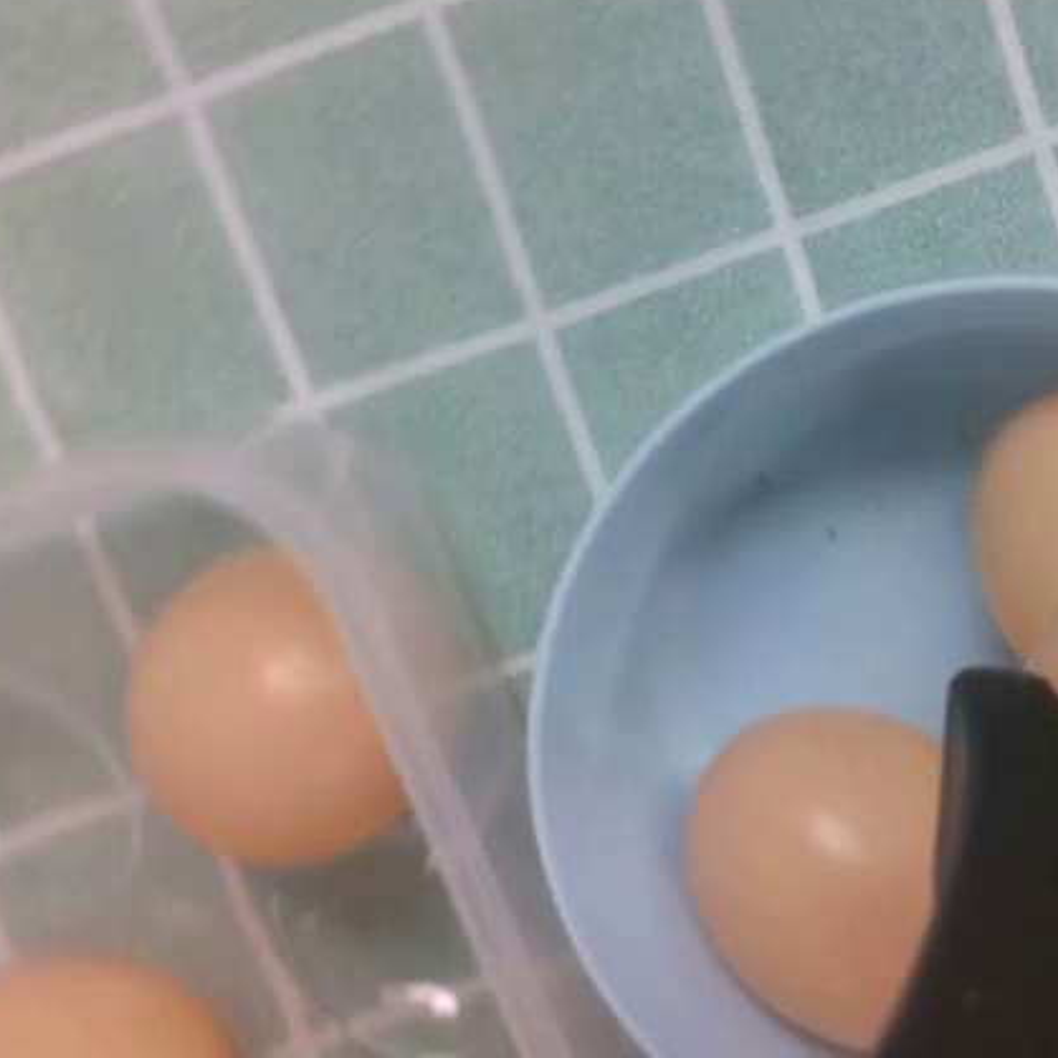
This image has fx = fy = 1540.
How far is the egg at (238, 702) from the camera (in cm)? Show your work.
Actual size ≈ 4.4 cm
Edge pixels: (187, 588), (310, 862)
Size in pixels = √((310 − 187)² + (862 − 588)²) = 300 px
Depth = focal length × actual size / size in pixels = 1540 × 4.4 / 300 = 22.6 cm
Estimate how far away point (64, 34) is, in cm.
25.0
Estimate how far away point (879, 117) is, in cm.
24.2
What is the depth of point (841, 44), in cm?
24.1
